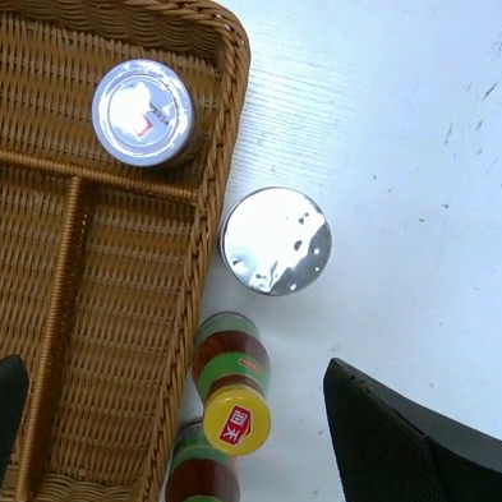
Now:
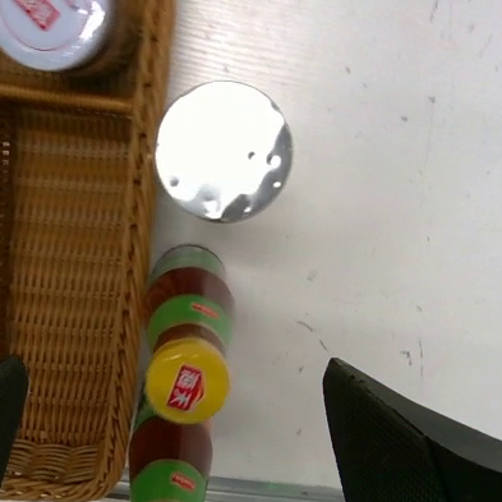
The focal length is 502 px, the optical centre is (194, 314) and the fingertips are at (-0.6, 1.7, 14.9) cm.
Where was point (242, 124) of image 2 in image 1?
[290, 221]
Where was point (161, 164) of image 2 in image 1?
[226, 247]
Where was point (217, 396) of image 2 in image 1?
[260, 435]
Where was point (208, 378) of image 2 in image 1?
[255, 419]
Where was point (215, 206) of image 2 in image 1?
[266, 282]
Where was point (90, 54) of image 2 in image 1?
[171, 155]
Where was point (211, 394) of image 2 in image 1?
[256, 432]
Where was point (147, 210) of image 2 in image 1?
[201, 279]
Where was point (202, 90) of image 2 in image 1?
[262, 194]
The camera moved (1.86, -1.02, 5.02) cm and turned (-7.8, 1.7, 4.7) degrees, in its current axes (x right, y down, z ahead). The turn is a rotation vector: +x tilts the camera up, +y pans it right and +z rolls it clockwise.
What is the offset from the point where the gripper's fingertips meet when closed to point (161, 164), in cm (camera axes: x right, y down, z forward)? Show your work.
Match in image 1: (226, 247)
Lens distortion: small
With the camera's turn undone = (226, 247) rotated by (7.8, -1.7, -4.7) degrees = (203, 174)
Parallax in x = 203 − 161 = 42 px
Pixels from centre = 203 − 194 = 9 px
Depth = (focal length × move right − pixels from centre × move ahead) / parallax = (502 × 1.86 − 9 × 5.02) / 42 = (933.72 − 45.18) / 42 = 888.54 / 42 = 21.2 cm
Right of the camera = (x − centre x) × depth / focal length = (161 − 194) × 21.2 / 502 = -1.4 cm
Down from the camera = (y − centre y) × depth / focal length = (164 − 314) × 21.2 / 502 = -6.3 cm
Offset = (right, down, depth) − fingertips = (-1.4, -6.3, 21.2) − (-0.6, 1.7, 14.9) = (-0.8, -8.0, 6.3) cm
If I closed now, would that point be between the fingertips? no
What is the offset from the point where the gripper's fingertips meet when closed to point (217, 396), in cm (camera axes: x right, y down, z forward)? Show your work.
Match in image 1: (260, 435)
Lens distortion: small
With the camera's turn undone = (260, 435) rotated by (7.8, -1.7, -4.7) degrees = (250, 359)
Parallax in y = 359 − 396 = -37 px
Pixels from centre = 359 − 314 = 45 px
Depth = (focal length × move down − pixels from centre × move ahead) / parallax = (502 × (-1.02) − 45 × 5.02) / (-37) = (-512.04 − 225.9) / (-37) = -737.94 / (-37) = 19.9 cm
Right of the camera = (x − centre x) × depth / focal length = (217 − 194) × 19.9 / 502 = 0.9 cm
Down from the camera = (y − centre y) × depth / focal length = (396 − 314) × 19.9 / 502 = 3.3 cm
Offset = (right, down, depth) − fingertips = (0.9, 3.3, 19.9) − (-0.6, 1.7, 14.9) = (1.5, 1.6, 5.0) cm
If I closed now, would that point be between the fingertips? no
